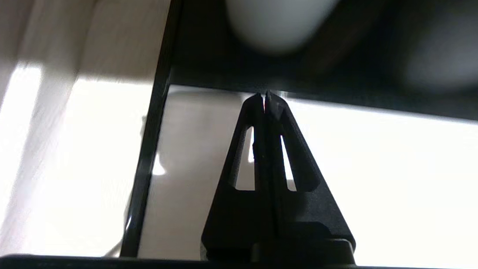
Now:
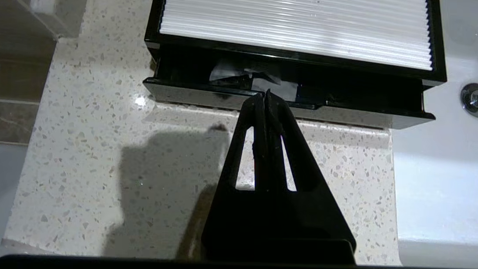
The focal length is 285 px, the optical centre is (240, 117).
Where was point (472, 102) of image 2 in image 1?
out of view
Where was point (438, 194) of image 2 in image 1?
out of view
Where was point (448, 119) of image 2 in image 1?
out of view
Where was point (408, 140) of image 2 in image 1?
out of view
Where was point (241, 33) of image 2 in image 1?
out of view
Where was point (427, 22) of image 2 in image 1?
out of view
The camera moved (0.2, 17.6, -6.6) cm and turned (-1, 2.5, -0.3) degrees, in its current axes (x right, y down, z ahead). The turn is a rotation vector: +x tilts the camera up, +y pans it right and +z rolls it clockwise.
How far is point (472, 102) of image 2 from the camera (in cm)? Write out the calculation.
In image 1: out of view, so can't triangulate
Estimated depth ≈ 40.9 cm
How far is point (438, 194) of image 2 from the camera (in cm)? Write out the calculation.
In image 1: out of view, so can't triangulate
Estimated depth ≈ 36.6 cm
